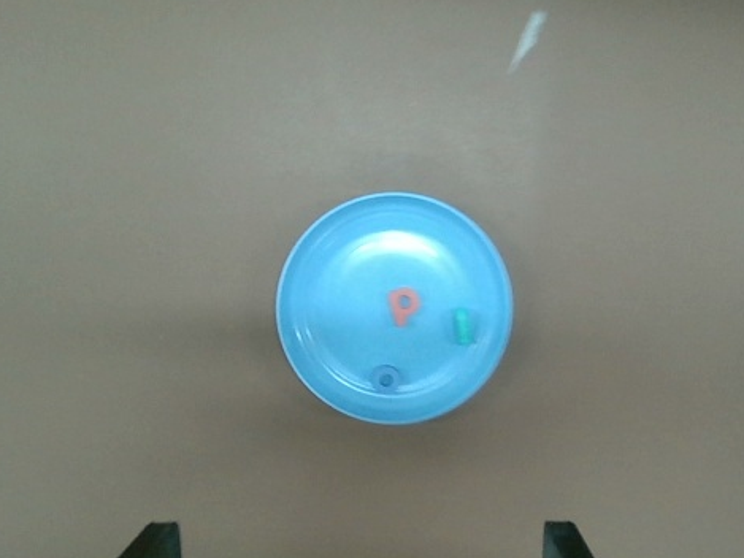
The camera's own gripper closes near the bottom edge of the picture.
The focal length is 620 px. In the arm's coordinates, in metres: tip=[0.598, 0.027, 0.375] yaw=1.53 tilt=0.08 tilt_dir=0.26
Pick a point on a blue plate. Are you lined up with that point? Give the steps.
Blue plate: pixel (395, 305)
Where the gripper would land: (380, 302)
Gap right in the image ≈ 0.013 m
Gap up in the image ≈ -0.001 m
Image right, in the arm's axes = (cos(yaw), sin(yaw)) = (cos(1.53), sin(1.53)) = (0.041, 0.999)
Image up, in the arm's axes = (-sin(yaw), cos(yaw)) = (-0.999, 0.041)
Move = gap right × image right + gap up × image up = 0.013 × (0.041, 0.999) + (-0.001) × (-0.999, 0.041) = (0.002, 0.013) m
Goal = tip + move = (0.598, 0.027) + (0.002, 0.013) = (0.600, 0.040) m
Length of the move = √(0.002² + 0.013²) = 0.013 m
Lined up (within 0.02 m)? 0.013 < 0.02, so yes
